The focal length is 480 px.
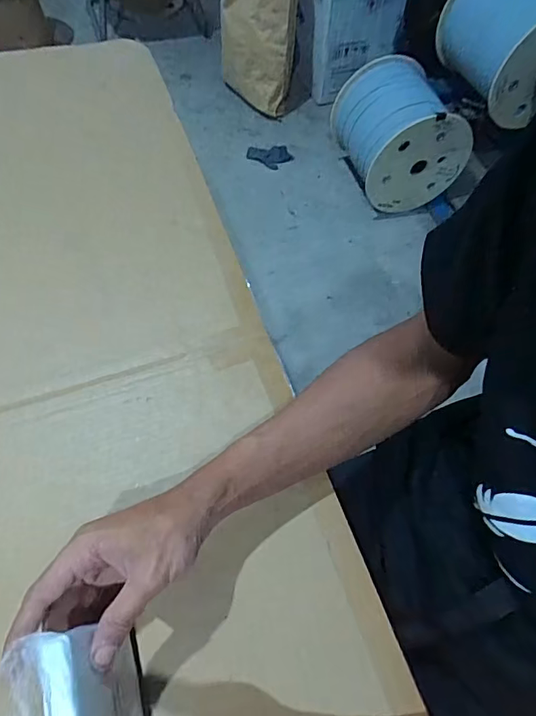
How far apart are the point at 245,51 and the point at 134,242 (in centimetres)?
141.4

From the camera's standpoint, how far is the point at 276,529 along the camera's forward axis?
1.386ft

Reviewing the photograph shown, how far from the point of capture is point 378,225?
1598 millimetres

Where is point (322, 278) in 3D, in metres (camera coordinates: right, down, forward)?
(0.166, -0.241, 1.469)

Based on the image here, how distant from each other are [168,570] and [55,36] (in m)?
2.416

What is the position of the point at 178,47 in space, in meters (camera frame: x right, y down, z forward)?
(-0.374, -1.290, 2.009)

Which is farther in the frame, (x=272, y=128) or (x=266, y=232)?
(x=272, y=128)

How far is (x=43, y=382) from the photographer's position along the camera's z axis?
0.496 metres

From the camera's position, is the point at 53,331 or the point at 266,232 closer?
the point at 53,331

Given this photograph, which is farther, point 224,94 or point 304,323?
point 224,94

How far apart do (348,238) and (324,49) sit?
768 mm

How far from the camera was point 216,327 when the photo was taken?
525mm

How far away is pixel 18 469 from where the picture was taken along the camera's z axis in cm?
45.1

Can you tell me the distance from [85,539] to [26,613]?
0.173 ft

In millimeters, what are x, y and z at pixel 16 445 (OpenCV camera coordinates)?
(-242, 84, 464)

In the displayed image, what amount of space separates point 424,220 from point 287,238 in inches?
18.96

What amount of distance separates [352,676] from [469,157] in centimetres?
156.2

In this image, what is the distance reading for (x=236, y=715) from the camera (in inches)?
13.99

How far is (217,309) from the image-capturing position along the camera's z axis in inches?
21.04

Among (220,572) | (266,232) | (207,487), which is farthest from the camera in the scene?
(266,232)

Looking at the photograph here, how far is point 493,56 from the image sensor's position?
1423 mm

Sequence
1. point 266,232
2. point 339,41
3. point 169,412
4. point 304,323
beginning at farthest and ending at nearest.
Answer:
point 339,41 > point 266,232 > point 304,323 > point 169,412

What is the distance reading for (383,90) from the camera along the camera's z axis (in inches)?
57.53
